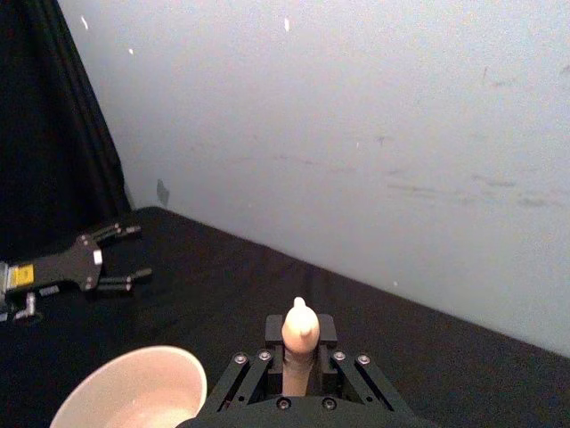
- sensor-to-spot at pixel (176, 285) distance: 57.5 centimetres
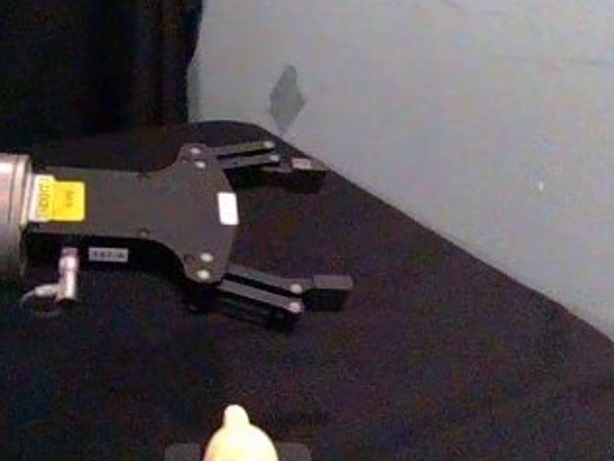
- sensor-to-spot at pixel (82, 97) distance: 94.6 centimetres
